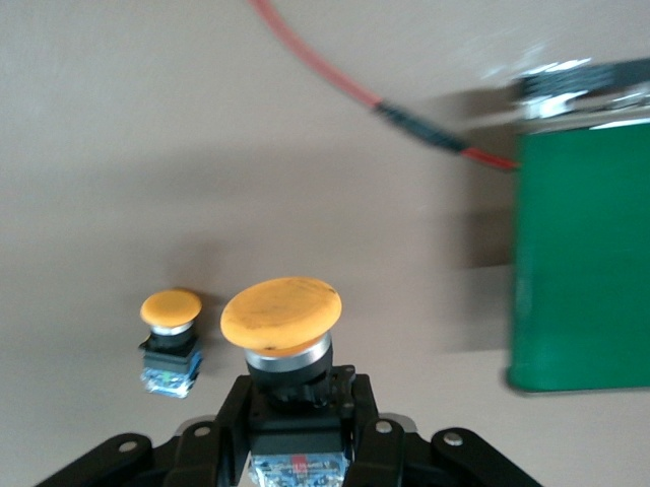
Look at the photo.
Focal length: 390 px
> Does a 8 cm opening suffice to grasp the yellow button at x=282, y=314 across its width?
yes
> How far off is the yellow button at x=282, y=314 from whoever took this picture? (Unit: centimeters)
The yellow button at x=282, y=314 appears at a camera distance of 13.1 cm.
